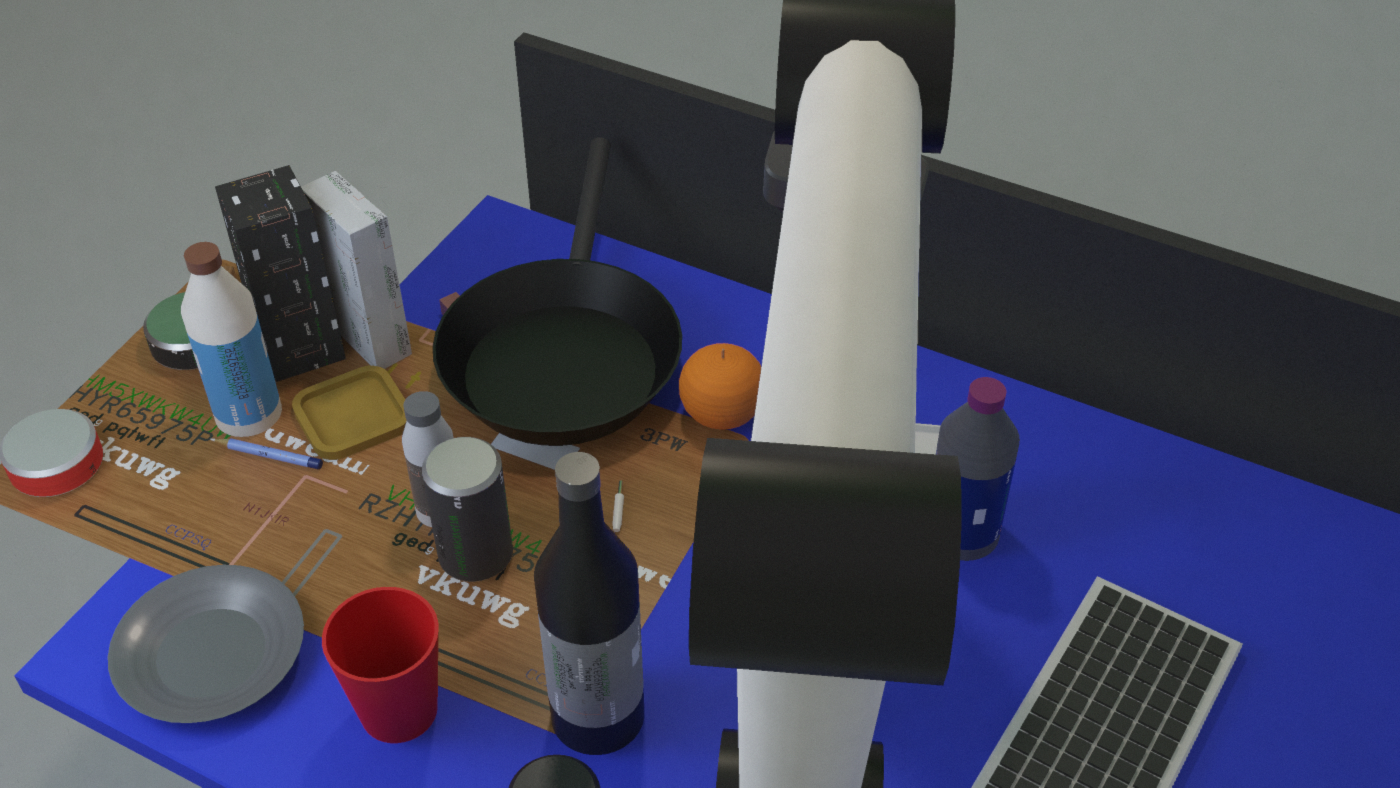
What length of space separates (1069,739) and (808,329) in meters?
0.640

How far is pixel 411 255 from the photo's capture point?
288.9 cm

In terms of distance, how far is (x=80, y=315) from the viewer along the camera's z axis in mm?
2779

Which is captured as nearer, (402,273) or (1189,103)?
(402,273)

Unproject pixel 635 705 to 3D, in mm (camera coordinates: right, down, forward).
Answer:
(-51, 244, 1254)

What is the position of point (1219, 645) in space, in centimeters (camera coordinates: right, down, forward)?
(43.0, 20.8, 132.6)

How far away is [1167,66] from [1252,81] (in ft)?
0.561

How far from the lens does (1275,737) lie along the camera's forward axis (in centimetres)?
128.4

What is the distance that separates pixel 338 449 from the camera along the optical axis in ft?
4.874

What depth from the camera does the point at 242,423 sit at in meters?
1.499

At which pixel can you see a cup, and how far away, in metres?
(385, 649), 1.295 metres

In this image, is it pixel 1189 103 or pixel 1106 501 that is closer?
pixel 1106 501

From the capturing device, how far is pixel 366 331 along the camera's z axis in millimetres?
1538

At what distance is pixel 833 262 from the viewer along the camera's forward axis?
795mm

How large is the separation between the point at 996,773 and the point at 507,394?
59.3cm

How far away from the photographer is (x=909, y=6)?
989mm

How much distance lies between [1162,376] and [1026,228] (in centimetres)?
20.7

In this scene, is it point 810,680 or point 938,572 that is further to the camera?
point 810,680
